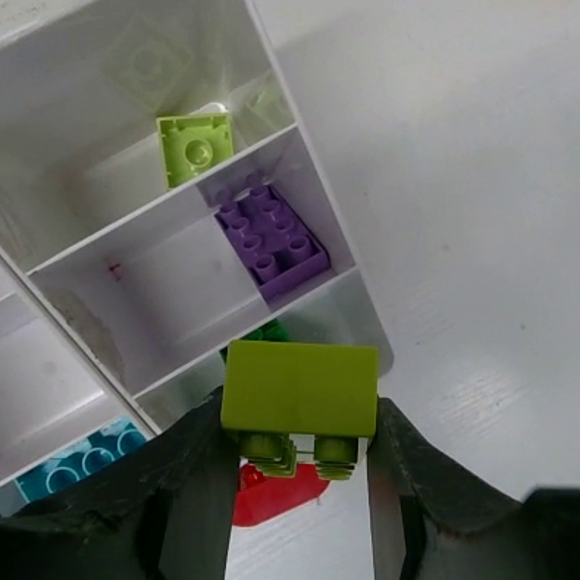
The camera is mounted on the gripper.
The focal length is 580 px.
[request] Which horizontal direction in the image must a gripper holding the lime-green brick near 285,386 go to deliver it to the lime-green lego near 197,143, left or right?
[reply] Left.
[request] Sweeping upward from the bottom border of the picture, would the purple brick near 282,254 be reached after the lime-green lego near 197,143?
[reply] No.
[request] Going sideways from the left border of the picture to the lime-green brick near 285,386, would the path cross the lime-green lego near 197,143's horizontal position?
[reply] Yes.
